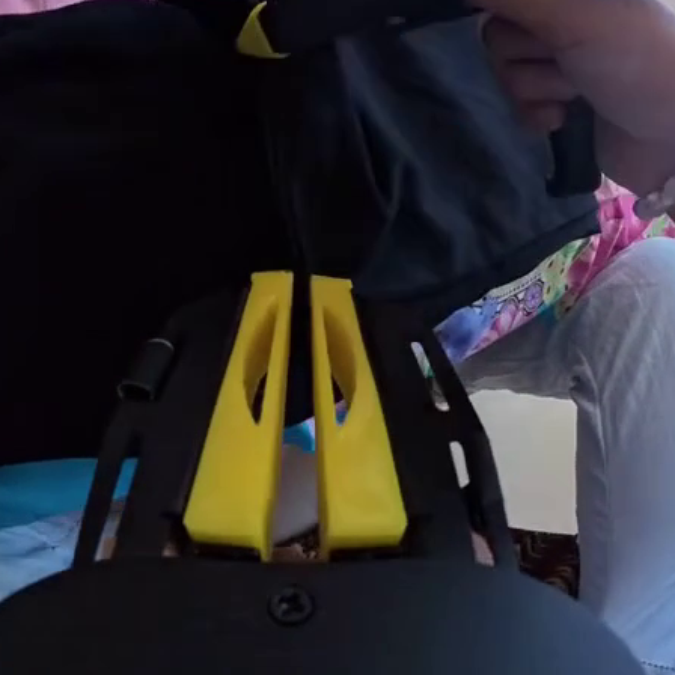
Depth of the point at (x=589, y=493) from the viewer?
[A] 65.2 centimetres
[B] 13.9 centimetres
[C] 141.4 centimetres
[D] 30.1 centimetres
[D]
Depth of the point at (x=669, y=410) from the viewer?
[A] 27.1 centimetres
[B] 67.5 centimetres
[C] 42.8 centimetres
[A]
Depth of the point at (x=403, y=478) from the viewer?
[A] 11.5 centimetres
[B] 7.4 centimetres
[B]
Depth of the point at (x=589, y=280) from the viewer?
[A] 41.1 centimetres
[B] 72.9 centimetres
[A]
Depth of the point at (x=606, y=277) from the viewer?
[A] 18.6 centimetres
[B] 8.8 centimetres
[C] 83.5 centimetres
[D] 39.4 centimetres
[D]
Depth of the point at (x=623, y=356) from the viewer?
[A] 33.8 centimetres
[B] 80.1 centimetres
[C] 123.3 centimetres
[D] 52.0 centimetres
[A]
